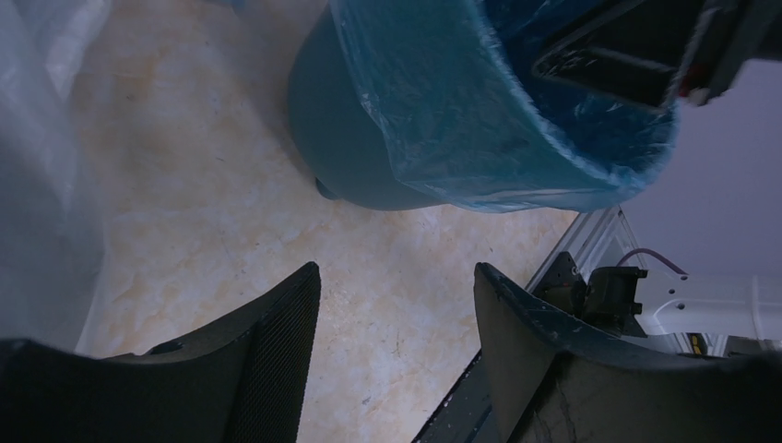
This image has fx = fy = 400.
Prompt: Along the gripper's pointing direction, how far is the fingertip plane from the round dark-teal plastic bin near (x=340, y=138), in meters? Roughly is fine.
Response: 0.17

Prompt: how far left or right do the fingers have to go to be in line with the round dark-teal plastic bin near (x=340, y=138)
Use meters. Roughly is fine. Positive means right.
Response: -0.04

